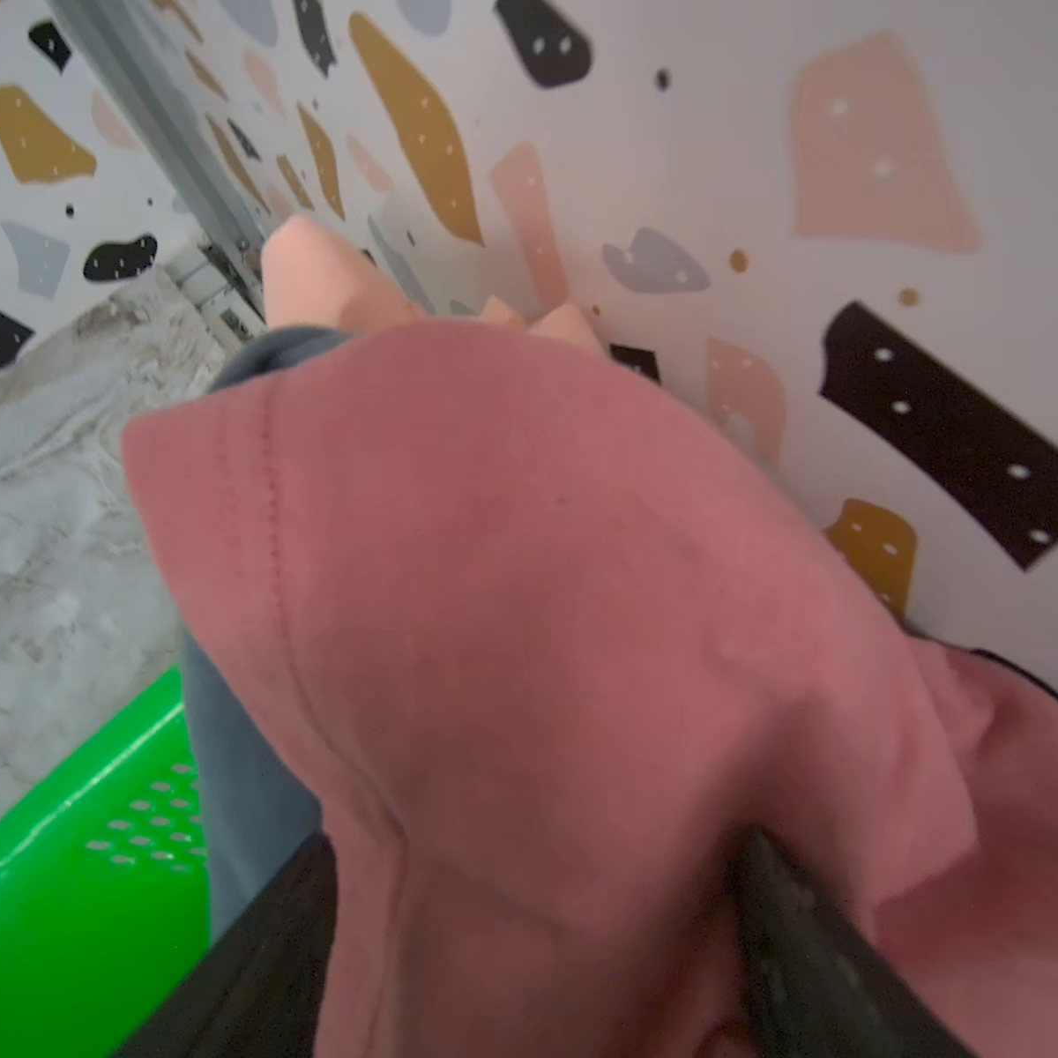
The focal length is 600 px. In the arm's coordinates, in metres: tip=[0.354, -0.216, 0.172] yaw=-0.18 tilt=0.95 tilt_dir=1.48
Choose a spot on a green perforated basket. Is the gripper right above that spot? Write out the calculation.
Green perforated basket: pixel (60, 935)
Going straight down, the gripper lands at: (581, 853)
Offset right in the picture ≈ -0.145 m
Offset up in the picture ≈ -0.017 m
Picture right, in the arm's axes = (cos(yaw), sin(yaw)) = (cos(-0.18), sin(-0.18)) = (0.984, -0.179)
Picture up, in the arm's axes = (-sin(yaw), cos(yaw)) = (0.179, 0.984)
Move = offset right × picture right + offset up × picture up = -0.145 × (0.984, -0.179) + (-0.017) × (0.179, 0.984) = (-0.146, 0.009) m
Target = tip + move = (0.354, -0.216) + (-0.146, 0.009) = (0.208, -0.207) m
Distance to move = √((-0.146)² + 0.009²) = 0.146 m
Lined up (within 0.02 m)? 0.146 ≥ 0.02, so no
